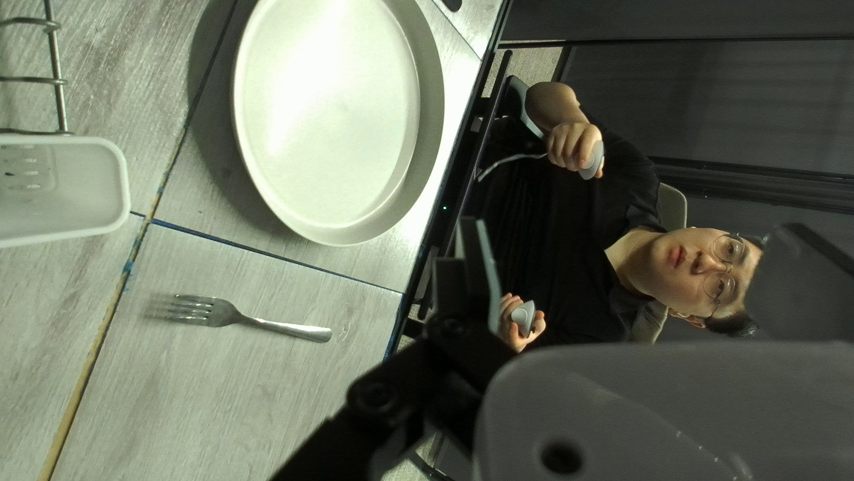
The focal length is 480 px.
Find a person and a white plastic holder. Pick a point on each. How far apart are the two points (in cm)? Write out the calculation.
Person: at (579, 223), depth ≈ 86.2 cm
White plastic holder: at (63, 189), depth ≈ 27.4 cm
Offset across the image ≈ 48.6 cm
Depth offset = 86.2 - 27.4 = 58.8 cm
Straight-line distance = sqrt(offset across the image^2 + depth offset^2) = sqrt(48.6^2 + 58.8^2) = 76.3 cm
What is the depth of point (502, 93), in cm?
65.5
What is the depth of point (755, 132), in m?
1.944
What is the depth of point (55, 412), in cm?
31.5
